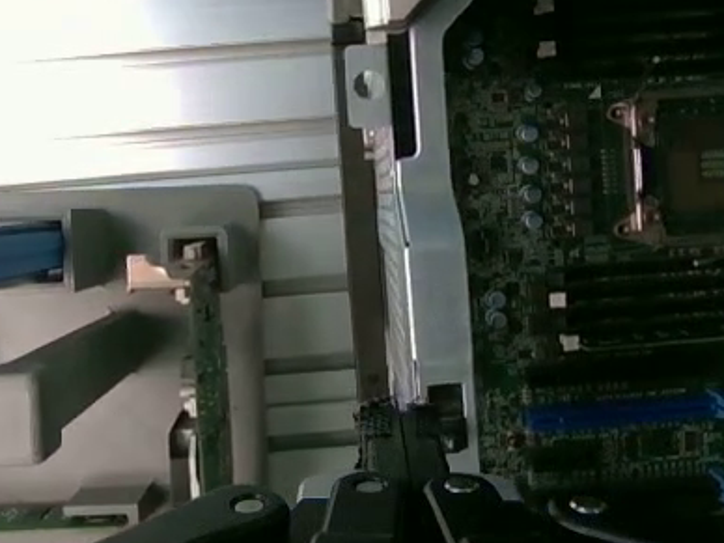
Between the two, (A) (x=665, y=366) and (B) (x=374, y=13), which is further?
(A) (x=665, y=366)

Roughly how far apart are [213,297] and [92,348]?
54mm

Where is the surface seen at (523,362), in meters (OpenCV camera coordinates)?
(0.078, 0.044, 0.359)

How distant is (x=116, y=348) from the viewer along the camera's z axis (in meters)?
0.34

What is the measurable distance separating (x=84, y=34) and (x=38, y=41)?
24mm

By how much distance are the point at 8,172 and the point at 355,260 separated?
0.594ft

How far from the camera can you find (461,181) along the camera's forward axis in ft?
1.15

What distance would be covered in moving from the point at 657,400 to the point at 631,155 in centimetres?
11.9

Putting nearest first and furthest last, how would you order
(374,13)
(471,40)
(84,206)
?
(374,13)
(471,40)
(84,206)

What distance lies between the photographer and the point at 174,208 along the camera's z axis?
1.195 ft

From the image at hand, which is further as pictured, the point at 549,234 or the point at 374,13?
the point at 549,234

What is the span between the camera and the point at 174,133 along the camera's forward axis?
0.36 metres

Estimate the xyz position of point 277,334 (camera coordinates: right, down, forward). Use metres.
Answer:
(-0.043, 0.032, 0.375)

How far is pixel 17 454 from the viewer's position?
231mm

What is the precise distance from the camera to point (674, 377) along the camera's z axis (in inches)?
14.20

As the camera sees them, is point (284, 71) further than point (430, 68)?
Yes

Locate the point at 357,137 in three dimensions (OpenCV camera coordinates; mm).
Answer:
(-2, -64, 346)

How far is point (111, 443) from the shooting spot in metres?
0.37

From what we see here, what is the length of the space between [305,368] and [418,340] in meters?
0.18

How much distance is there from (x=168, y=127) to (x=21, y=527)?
0.20 m

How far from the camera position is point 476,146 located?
1.142ft

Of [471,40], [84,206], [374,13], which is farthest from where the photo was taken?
[84,206]

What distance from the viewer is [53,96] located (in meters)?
0.36
